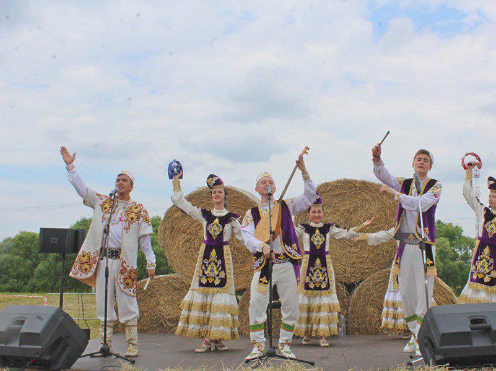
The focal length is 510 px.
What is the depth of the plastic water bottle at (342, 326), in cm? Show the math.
Edge pixels: (341, 312), (342, 337)
Physical span ≈ 31.0 cm
Apparent span = √((342 − 341)² + (337 − 312)²) = 25 px
Distance = focal length × physical span / apparent span = 510 × 31.0 / 25 = 632.4 cm
